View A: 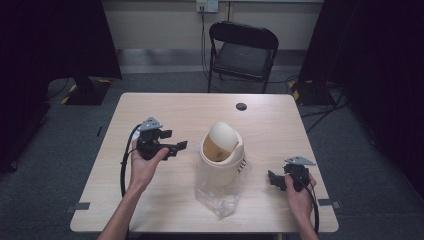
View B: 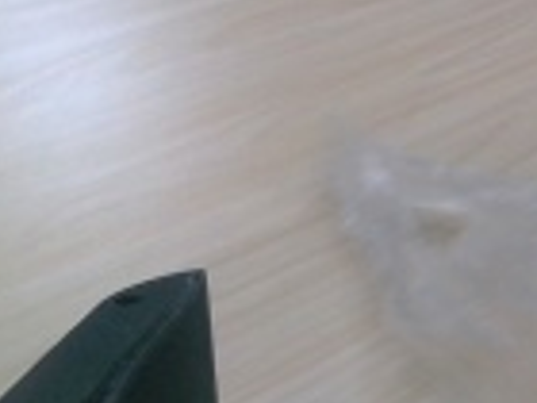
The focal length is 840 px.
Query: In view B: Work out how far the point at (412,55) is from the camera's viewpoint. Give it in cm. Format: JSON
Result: {"answer_cm": 40.9}
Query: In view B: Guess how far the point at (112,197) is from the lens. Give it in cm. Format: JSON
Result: {"answer_cm": 32.4}
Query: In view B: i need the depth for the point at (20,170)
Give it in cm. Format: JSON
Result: {"answer_cm": 33.2}
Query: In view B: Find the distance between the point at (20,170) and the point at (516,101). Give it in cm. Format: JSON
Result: {"answer_cm": 21.7}
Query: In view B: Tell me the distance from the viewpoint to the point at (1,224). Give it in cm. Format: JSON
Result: {"answer_cm": 31.2}
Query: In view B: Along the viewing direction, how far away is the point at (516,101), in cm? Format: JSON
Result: {"answer_cm": 38.7}
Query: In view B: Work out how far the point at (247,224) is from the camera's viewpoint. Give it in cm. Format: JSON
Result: {"answer_cm": 31.8}
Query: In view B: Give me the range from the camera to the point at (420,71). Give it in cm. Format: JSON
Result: {"answer_cm": 39.9}
